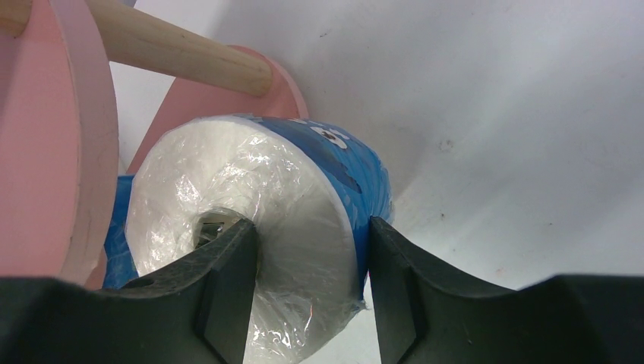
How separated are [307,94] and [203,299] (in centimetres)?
24.3

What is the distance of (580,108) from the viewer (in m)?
0.205

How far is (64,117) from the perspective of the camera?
0.125 metres

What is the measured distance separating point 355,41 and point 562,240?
209 millimetres

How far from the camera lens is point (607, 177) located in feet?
0.660

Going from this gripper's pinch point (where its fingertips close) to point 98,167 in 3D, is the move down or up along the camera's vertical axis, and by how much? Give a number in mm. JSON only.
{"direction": "up", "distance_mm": 24}

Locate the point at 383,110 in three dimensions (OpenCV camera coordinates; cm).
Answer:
(5.1, -5.7, 26.3)

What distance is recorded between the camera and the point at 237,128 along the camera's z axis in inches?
4.84

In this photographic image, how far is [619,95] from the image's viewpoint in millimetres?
196

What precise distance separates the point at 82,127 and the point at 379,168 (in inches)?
5.19

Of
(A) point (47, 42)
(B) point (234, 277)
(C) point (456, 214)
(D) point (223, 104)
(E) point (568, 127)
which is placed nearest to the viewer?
(B) point (234, 277)

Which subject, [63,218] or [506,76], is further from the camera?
[506,76]

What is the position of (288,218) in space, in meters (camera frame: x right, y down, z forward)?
(-0.011, 0.013, 0.119)

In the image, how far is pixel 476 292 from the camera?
6.4 cm

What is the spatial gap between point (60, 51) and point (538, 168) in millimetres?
265

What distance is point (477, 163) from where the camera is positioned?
0.234m

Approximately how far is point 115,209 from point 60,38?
14.6 cm

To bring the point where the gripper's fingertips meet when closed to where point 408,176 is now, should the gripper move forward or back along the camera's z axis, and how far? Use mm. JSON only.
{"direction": "forward", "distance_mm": 108}

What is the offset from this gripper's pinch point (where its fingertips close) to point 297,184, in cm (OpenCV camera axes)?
(-0.5, -1.7, -3.4)

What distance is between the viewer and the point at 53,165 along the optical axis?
130mm

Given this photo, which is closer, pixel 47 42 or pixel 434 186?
pixel 47 42

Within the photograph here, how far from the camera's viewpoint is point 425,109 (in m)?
0.248

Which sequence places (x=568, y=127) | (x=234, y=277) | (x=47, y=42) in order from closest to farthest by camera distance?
(x=234, y=277) < (x=47, y=42) < (x=568, y=127)

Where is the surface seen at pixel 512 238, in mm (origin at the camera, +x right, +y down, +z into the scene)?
(134, 40, 227)

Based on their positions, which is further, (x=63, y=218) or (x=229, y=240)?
(x=63, y=218)

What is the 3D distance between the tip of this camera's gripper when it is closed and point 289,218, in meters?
0.032
